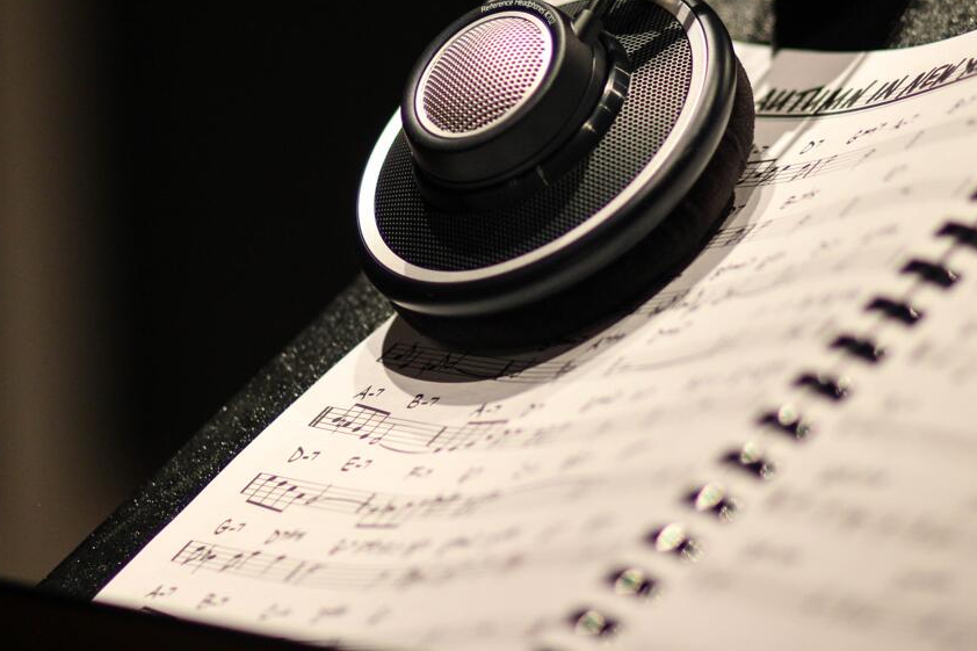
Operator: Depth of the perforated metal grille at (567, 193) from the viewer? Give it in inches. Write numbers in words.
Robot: fourteen inches
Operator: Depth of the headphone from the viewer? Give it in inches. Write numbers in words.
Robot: fourteen inches
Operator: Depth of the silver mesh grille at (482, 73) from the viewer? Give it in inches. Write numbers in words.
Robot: fifteen inches
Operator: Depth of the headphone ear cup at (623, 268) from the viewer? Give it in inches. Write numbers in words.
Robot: fourteen inches
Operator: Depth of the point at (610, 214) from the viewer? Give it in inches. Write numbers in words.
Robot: fourteen inches
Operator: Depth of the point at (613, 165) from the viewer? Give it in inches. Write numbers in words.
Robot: fourteen inches
